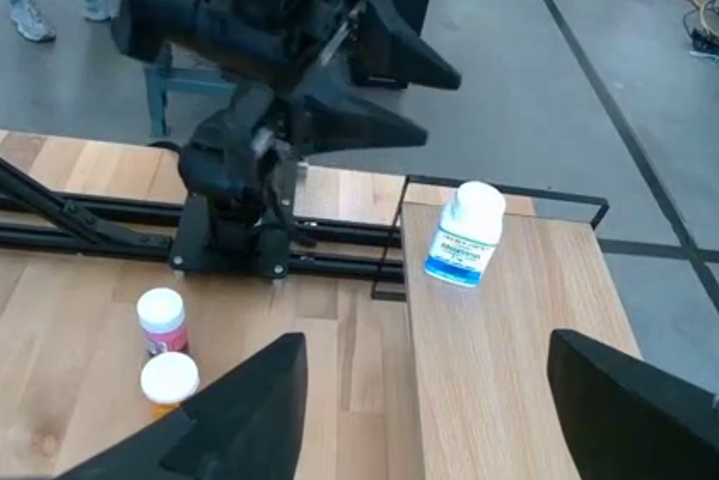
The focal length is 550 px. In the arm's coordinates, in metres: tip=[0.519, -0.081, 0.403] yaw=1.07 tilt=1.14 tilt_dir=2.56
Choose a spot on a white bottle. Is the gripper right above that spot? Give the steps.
White bottle: at (470, 226)
Where the gripper would land: below the picture
Gap right in the picture ≈ 0.091 m
Gap up in the picture ≈ 0.256 m
Picture right, in the arm's axes = (cos(yaw), sin(yaw)) = (cos(1.07), sin(1.07)) = (0.480, 0.877)
Picture up, in the arm's axes = (-sin(yaw), cos(yaw)) = (-0.877, 0.480)
Move = gap right × picture right + gap up × picture up = 0.091 × (0.480, 0.877) + 0.256 × (-0.877, 0.480) = (-0.181, 0.203) m
Target = tip + move = (0.519, -0.081) + (-0.181, 0.203) = (0.338, 0.122) m
Length of the move = √((-0.181)² + 0.203²) = 0.272 m
Lined up (within 0.02 m)? 0.272 ≥ 0.02, so no
